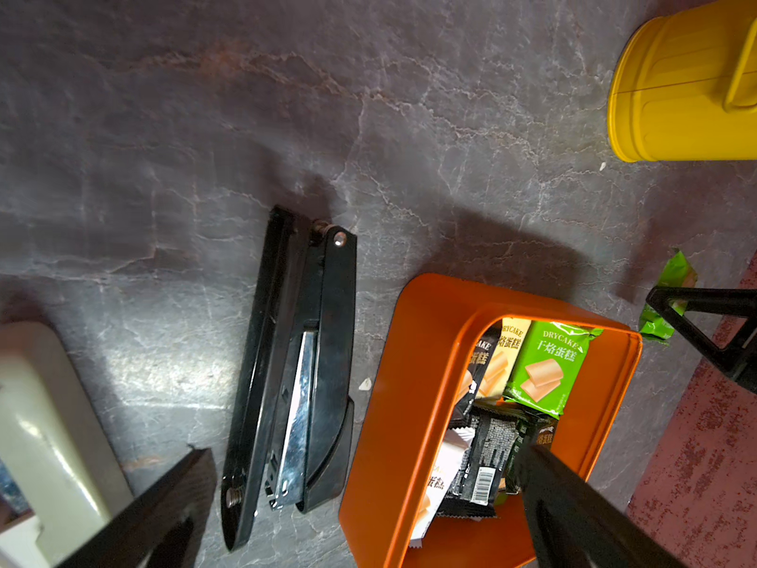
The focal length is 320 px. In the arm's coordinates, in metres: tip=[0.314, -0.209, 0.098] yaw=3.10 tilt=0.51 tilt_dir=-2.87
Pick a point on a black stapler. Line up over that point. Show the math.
Black stapler: pixel (304, 374)
Going straight down, the gripper lands at: (303, 359)
Offset right in the picture: about 0.000 m
Offset up in the picture: about -0.007 m
Picture right, in the arm's axes = (cos(yaw), sin(yaw)) = (cos(3.10), sin(3.10)) = (-0.999, 0.042)
Picture up, in the arm's axes = (-sin(yaw), cos(yaw)) = (-0.042, -0.999)
Move = offset right * picture right + offset up * picture up = 0.000 * (-0.999, 0.042) + (-0.007) * (-0.042, -0.999) = (0.000, 0.007) m
Target = tip + move = (0.314, -0.209) + (0.000, 0.007) = (0.314, -0.202) m
Length of the move = sqrt(0.000^2 + 0.007^2) = 0.007 m
Already lined up (within 0.02 m)? 0.007 < 0.02, so yes
